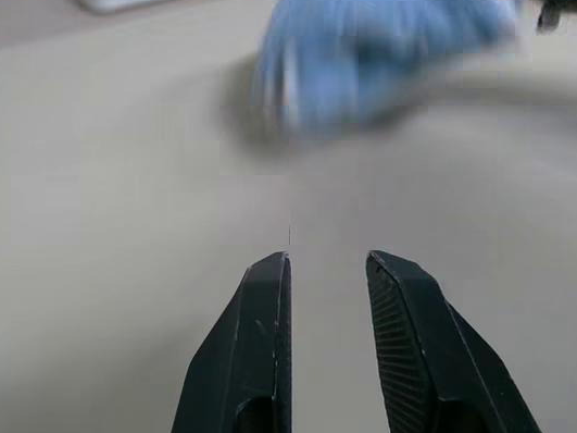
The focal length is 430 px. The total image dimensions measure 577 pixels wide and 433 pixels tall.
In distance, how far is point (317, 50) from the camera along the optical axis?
0.801 ft

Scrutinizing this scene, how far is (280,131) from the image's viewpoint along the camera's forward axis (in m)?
0.264

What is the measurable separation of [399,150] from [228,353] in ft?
0.690

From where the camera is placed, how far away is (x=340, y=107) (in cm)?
25.9

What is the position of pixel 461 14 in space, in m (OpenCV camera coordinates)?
(0.099, -0.116, 0.247)

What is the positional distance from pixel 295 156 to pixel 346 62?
0.062 metres

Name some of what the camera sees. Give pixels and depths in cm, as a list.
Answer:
- towel (376, 44): 24.6 cm

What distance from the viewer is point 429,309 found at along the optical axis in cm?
7.1

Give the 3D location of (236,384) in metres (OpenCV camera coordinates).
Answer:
(-0.007, 0.024, 0.060)

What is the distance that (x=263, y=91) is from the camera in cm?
25.8

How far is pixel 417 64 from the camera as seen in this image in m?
0.258

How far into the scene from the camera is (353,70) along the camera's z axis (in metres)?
0.253

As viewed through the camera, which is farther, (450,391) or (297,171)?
(297,171)

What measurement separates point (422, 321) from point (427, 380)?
10mm

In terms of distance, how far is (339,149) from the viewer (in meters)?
0.250

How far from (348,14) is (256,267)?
201mm
